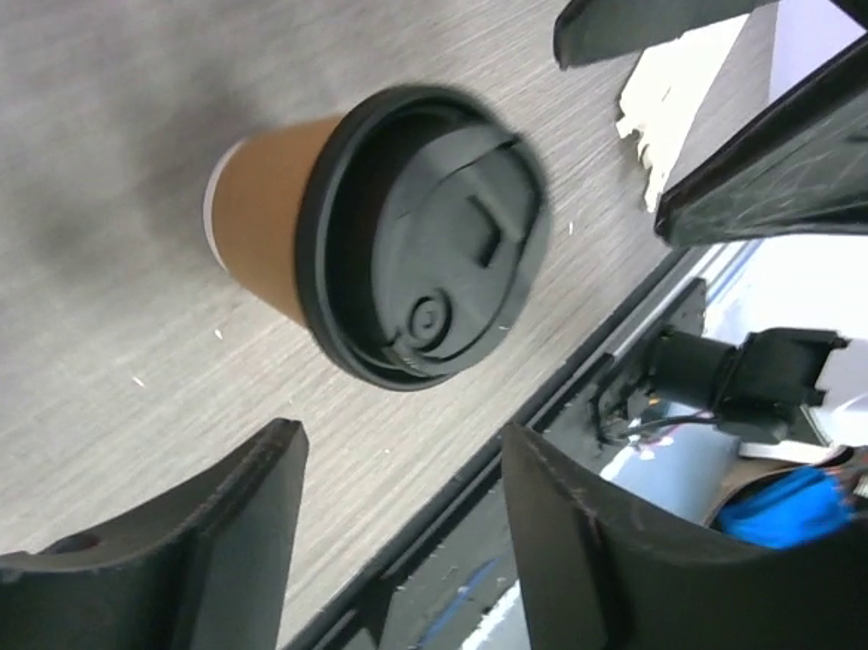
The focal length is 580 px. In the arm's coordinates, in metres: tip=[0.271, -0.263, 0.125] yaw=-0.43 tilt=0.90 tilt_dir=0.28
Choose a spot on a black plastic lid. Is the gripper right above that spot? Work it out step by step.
Black plastic lid: at (423, 229)
Spot straight below the gripper: (200, 335)
Gap right in the image ≈ 0.014 m
Gap up in the image ≈ 0.049 m
Image right, in the arm's axes = (cos(yaw), sin(yaw)) = (cos(-0.43), sin(-0.43)) = (0.909, -0.417)
Image up, in the arm's axes = (-sin(yaw), cos(yaw)) = (0.417, 0.909)
Move = gap right × image right + gap up × image up = 0.014 × (0.909, -0.417) + 0.049 × (0.417, 0.909) = (0.033, 0.039) m
Target = tip + move = (0.271, -0.263) + (0.033, 0.039) = (0.304, -0.224) m
Length of the move = √(0.033² + 0.039²) = 0.051 m
Lined up (within 0.02 m)? 0.051 ≥ 0.02, so no
